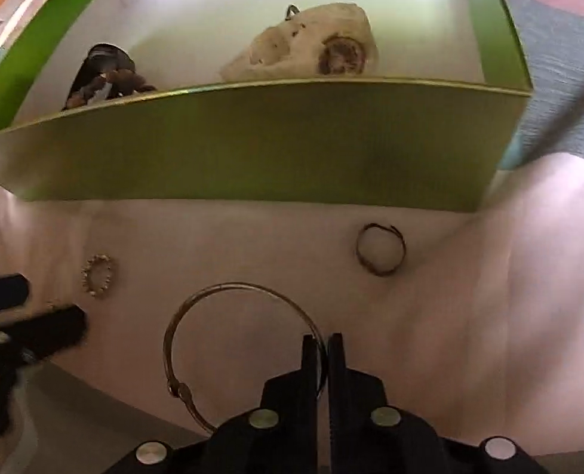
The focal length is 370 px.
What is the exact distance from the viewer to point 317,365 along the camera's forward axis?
103 millimetres

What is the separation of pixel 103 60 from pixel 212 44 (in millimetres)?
78

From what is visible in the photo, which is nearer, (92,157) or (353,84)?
(353,84)

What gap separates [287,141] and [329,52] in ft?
0.20

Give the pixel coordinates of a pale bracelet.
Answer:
(305, 42)

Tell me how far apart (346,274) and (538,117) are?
0.13m

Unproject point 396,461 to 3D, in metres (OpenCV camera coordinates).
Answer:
(0.021, 0.046, 0.064)

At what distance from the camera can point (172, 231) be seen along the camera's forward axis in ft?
0.55

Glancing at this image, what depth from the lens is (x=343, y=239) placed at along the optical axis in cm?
14.9

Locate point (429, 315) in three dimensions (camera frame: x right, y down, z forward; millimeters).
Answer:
(52, 30, 130)

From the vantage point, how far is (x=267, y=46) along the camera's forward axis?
0.18m

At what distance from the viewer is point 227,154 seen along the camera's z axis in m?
0.13

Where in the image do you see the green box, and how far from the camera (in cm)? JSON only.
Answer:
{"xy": [234, 143], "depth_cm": 12.1}

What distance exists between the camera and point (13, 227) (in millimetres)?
204

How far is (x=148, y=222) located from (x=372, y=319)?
0.379ft

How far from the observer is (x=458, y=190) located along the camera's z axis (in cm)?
12.6

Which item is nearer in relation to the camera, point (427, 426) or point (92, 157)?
point (427, 426)

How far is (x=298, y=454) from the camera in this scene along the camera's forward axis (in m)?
0.07

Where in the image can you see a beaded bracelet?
(109,80)

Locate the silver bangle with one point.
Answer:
[243,341]

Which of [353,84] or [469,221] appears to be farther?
[469,221]
